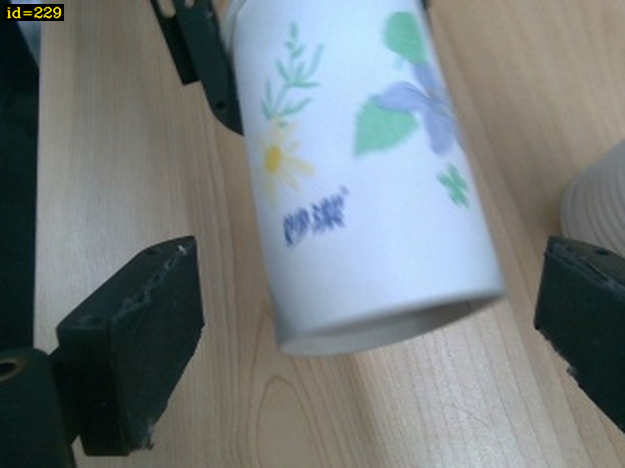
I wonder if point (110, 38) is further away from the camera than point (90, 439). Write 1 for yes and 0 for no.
1
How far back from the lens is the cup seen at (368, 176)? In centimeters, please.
8.6cm.
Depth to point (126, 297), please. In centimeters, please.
7.1cm.
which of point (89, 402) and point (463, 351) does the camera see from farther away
Point (463, 351).
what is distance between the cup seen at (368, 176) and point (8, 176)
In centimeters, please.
27.6cm.
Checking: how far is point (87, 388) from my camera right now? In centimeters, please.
6.5cm.
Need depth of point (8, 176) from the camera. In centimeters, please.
27.2cm.
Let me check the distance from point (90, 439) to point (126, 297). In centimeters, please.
2.3cm.
